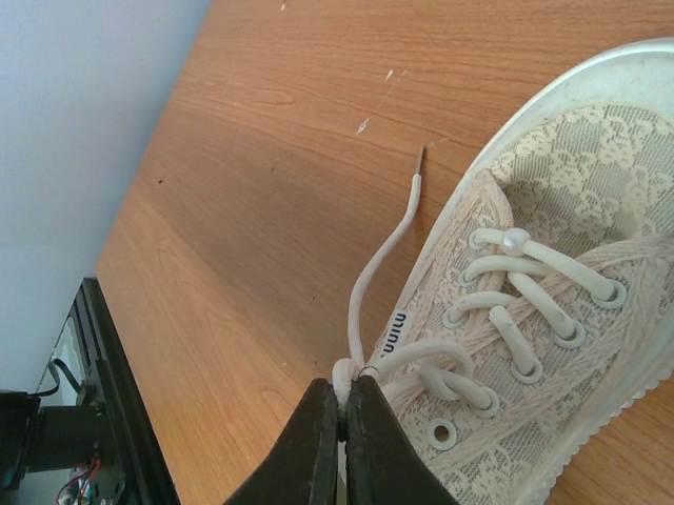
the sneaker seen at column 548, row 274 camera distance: 5.2 in
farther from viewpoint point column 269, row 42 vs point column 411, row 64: point column 269, row 42
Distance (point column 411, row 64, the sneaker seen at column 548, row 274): 7.5 in
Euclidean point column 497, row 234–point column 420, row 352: 2.1 in
